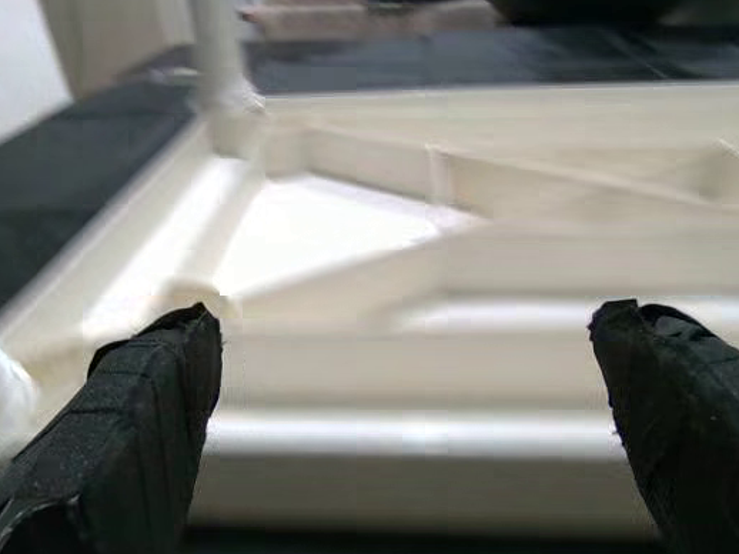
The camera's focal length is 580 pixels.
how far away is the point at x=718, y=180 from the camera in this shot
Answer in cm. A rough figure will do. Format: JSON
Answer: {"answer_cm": 30}
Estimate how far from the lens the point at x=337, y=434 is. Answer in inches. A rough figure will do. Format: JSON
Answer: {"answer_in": 6}
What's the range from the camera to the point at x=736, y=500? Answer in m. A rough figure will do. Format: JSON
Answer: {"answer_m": 0.07}
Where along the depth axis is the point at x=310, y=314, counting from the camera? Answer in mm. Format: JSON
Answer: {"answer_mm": 218}
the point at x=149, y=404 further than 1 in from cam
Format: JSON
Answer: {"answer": true}
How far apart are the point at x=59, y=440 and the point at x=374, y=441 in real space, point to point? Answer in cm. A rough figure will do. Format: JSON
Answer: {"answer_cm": 9}
